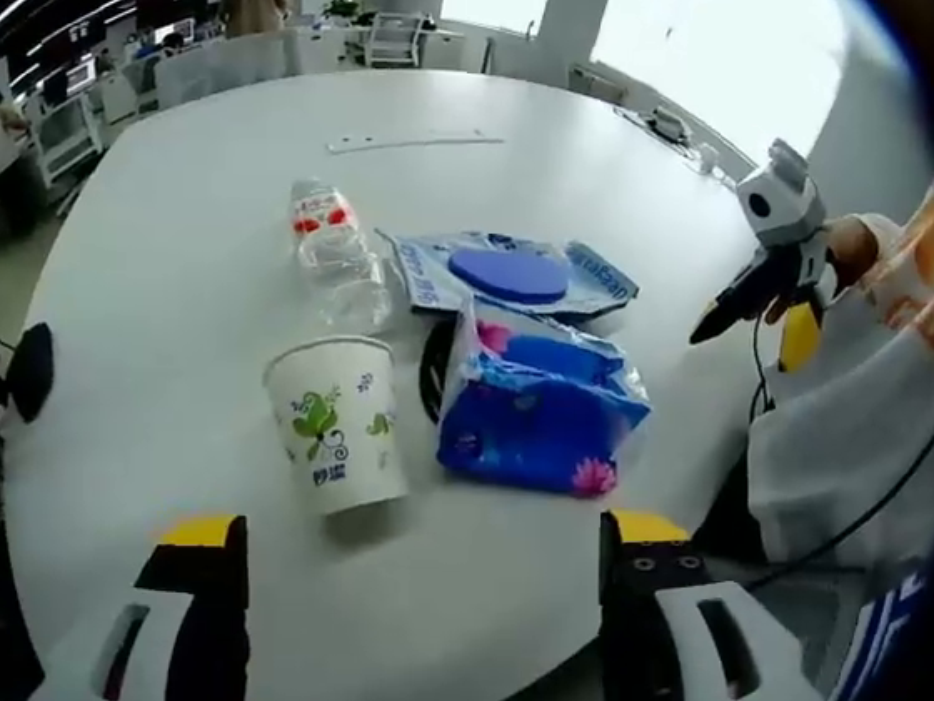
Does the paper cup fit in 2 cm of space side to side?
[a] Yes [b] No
b
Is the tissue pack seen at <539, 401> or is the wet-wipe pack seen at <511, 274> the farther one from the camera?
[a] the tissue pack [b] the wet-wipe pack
b
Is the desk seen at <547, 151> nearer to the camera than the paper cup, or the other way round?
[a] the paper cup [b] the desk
a
